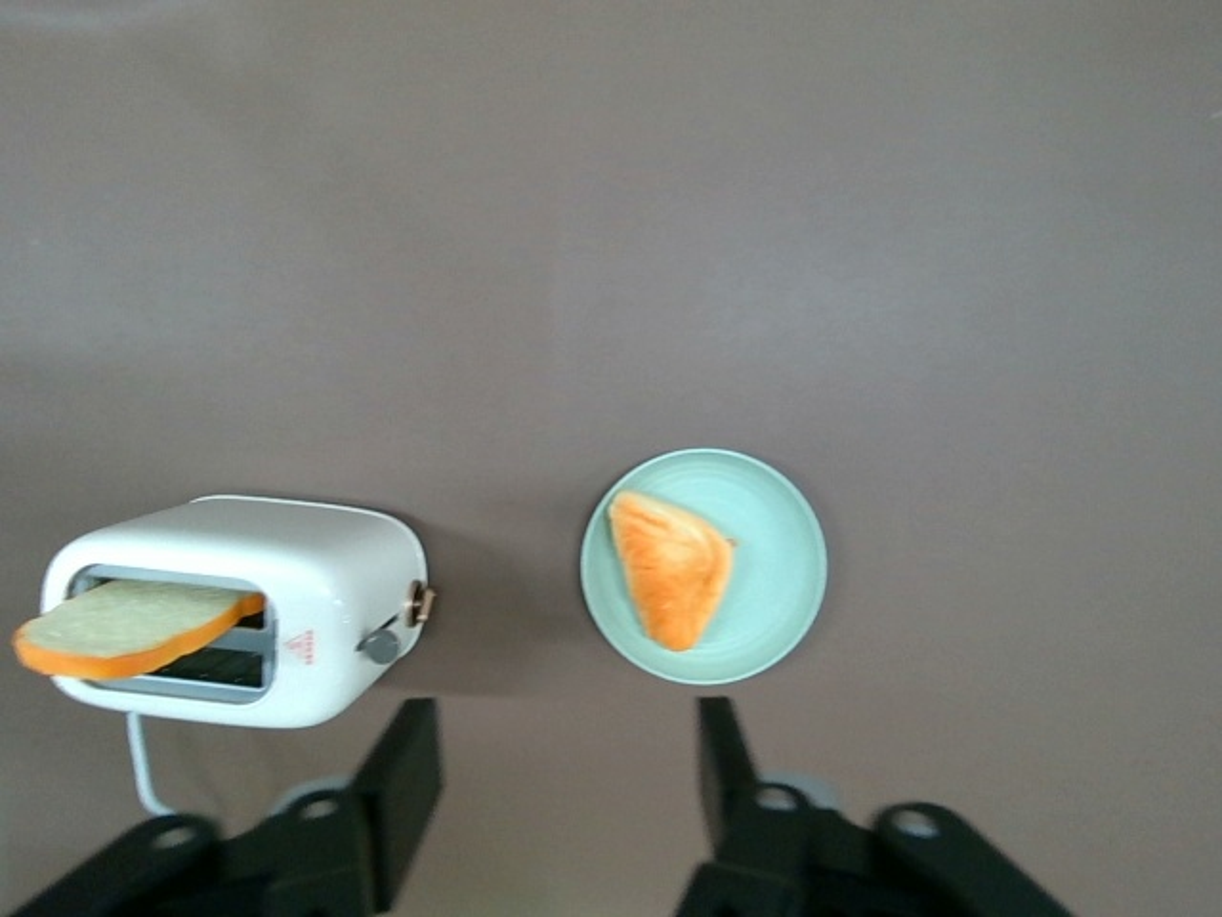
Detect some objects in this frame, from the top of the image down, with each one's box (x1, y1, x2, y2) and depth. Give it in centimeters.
light green plate: [580, 449, 827, 684]; 62.4 cm
bread slice: [609, 491, 733, 651]; 58.6 cm
white toaster: [42, 495, 433, 728]; 50.3 cm
bread slice: [13, 581, 263, 680]; 45.3 cm

